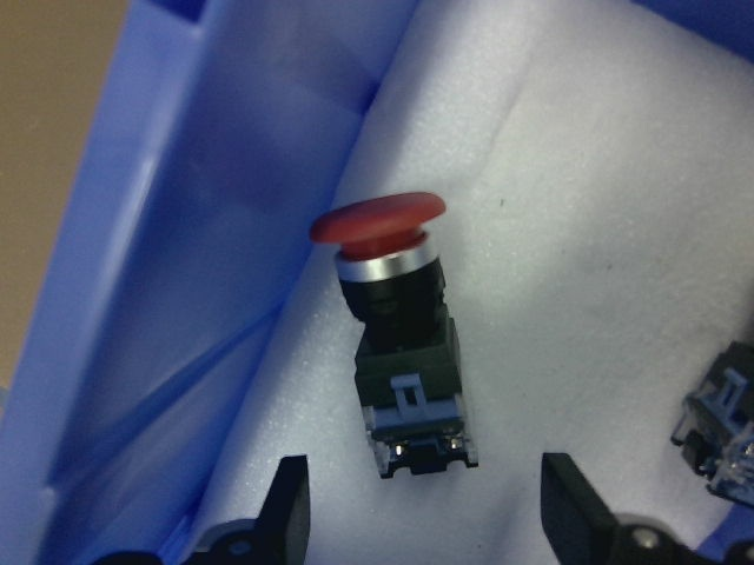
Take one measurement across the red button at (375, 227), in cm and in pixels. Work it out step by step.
Actual size ≈ 3.5 cm
Opposite edges: (315, 241), (442, 212)
Size in pixels = √((442 − 315)² + (241 − 212)²) = 130 px
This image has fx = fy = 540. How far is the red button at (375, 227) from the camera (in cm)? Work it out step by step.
Depth = focal length × actual size / size in pixels = 540 × 3.5 / 130 = 14.5 cm
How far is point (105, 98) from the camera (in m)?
0.072
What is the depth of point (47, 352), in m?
0.081
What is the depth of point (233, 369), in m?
0.165
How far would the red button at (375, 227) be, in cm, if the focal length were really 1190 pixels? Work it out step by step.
Depth = focal length × actual size / size in pixels = 1190 × 3.5 / 130 = 32.0 cm
